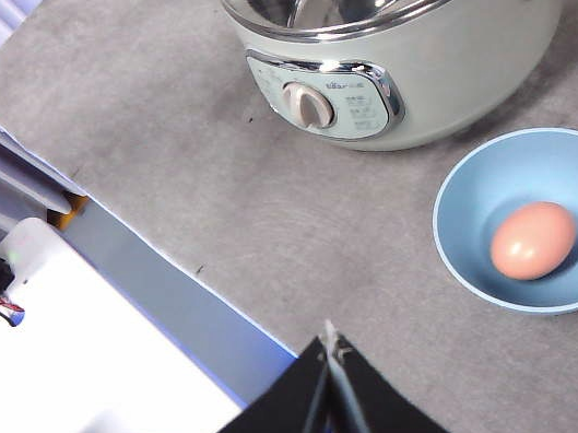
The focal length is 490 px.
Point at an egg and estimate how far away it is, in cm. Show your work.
Location: (534, 240)
Endpoints: (501, 273), (565, 209)
Size in the image = √((565 − 501)² + (273 − 209)²) = 91 px
Physical size ≈ 5.6 cm
Depth = focal length × physical size / size in the image = 490 × 5.6 / 91 = 30.2 cm
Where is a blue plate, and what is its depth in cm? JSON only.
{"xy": [570, 168], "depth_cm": 32.2}
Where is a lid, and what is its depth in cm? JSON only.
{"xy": [318, 13], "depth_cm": 41.1}
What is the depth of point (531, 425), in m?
0.300
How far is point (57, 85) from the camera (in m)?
0.624
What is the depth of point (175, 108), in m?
0.530
